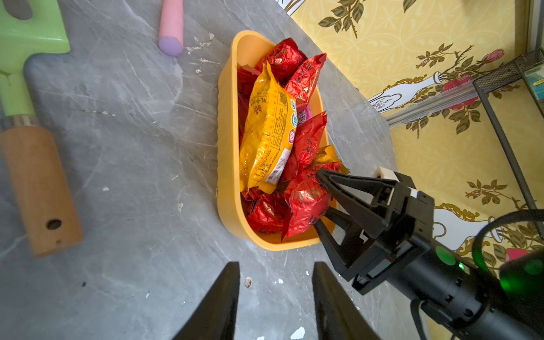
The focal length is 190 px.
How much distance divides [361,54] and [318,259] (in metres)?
0.568

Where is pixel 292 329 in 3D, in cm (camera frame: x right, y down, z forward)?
(2.5, 19.9, 24.5)

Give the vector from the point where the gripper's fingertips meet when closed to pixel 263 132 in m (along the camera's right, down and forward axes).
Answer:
(-0.009, -0.078, 0.076)

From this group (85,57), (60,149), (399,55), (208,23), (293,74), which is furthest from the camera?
(399,55)

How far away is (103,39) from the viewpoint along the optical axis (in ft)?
0.609

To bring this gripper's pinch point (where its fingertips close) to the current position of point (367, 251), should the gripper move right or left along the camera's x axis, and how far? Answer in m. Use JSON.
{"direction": "right", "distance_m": 0.085}

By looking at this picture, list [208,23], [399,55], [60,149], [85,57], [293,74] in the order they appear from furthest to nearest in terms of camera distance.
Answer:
[399,55]
[208,23]
[293,74]
[85,57]
[60,149]

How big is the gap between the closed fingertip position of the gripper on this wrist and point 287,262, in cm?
19.0

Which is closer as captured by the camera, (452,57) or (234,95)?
(234,95)

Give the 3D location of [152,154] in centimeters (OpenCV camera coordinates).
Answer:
(-12.0, -1.0, 18.9)

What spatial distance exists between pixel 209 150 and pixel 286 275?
18.7 centimetres

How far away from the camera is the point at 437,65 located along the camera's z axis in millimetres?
605

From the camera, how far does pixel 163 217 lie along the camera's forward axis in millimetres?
181

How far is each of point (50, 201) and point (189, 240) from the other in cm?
10.3

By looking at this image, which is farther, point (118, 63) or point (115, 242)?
point (118, 63)

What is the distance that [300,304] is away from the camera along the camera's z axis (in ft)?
0.862

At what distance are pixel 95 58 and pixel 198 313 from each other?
23.0cm

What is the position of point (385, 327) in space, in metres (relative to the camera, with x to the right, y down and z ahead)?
(0.233, 0.317, 0.393)

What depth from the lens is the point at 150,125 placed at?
0.637ft

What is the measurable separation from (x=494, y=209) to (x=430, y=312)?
661 millimetres

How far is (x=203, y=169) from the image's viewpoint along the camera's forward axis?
0.219 meters

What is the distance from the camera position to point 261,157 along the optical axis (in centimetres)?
17.4

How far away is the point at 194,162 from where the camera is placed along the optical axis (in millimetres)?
214

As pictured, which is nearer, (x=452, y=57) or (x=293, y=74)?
(x=293, y=74)

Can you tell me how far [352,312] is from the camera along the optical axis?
0.063m

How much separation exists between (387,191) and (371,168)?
1.362ft

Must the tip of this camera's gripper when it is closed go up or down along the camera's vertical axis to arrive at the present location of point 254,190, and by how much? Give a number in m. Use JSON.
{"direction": "up", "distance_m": 0.026}
